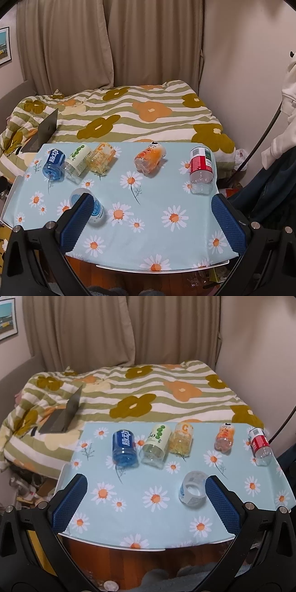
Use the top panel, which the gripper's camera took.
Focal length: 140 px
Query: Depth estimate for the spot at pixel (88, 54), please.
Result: ~1159 millimetres
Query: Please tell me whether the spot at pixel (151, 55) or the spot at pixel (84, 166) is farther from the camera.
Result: the spot at pixel (151, 55)
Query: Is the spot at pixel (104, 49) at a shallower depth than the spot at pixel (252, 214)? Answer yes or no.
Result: no
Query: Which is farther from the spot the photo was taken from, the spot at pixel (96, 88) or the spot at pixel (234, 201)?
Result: the spot at pixel (96, 88)
